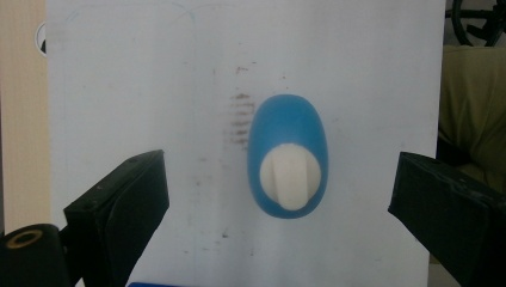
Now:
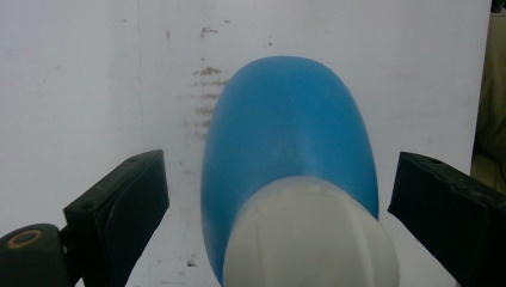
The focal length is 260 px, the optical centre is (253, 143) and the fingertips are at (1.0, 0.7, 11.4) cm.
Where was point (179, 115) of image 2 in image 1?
[220, 126]
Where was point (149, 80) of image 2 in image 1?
[200, 102]
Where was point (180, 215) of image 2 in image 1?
[218, 199]
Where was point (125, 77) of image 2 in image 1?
[184, 100]
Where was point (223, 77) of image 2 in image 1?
[251, 100]
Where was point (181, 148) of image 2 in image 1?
[221, 150]
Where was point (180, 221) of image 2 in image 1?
[218, 203]
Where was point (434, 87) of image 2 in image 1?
[403, 107]
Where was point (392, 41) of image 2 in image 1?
[370, 74]
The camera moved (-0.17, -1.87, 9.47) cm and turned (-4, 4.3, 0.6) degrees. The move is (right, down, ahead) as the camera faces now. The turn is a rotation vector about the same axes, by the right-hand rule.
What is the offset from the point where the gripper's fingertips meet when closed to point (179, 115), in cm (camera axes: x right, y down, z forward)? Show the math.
In image 1: (220, 126)
Lens distortion: small
With the camera's turn undone = (220, 126) rotated by (4, -4.3, -0.6) degrees = (199, 108)
Shift in x = 199 - 179 = 20 px
Pixels from centre = 199 - 253 = -54 px
Depth = (focal length * move right - pixels from centre * move ahead) / shift = (260 * (-0.17) - (-54) * 9.47) / 20 = (-44.2 - (-511.38)) / 20 = 467.18 / 20 = 23.4 cm
Right of the camera = (x - centre x) * depth / focal length = (179 - 253) * 23.4 / 260 = -6.7 cm
Down from the camera = (y - centre y) * depth / focal length = (115 - 143) * 23.4 / 260 = -2.5 cm
Offset = (right, down, depth) - fingertips = (-6.7, -2.5, 23.4) - (1.0, 0.7, 11.4) = (-7.7, -3.2, 12.0) cm
Between the fingers? no
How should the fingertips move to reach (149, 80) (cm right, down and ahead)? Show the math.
In image 1: (200, 102)
Lens distortion: small
With the camera's turn undone = (200, 102) rotated by (4, -4.3, -0.6) degrees = (178, 83)
Shift in x = 178 - 149 = 29 px
Pixels from centre = 178 - 253 = -75 px
Depth = (focal length * move right - pixels from centre * move ahead) / shift = (260 * (-0.17) - (-75) * 9.47) / 29 = (-44.2 - (-710.25)) / 29 = 666.05 / 29 = 23.0 cm
Right of the camera = (x - centre x) * depth / focal length = (149 - 253) * 23.0 / 260 = -9.2 cm
Down from the camera = (y - centre y) * depth / focal length = (80 - 143) * 23.0 / 260 = -5.6 cm
Offset = (right, down, depth) - fingertips = (-9.2, -5.6, 23.0) - (1.0, 0.7, 11.4) = (-10.2, -6.3, 11.6) cm
Between the fingers? no
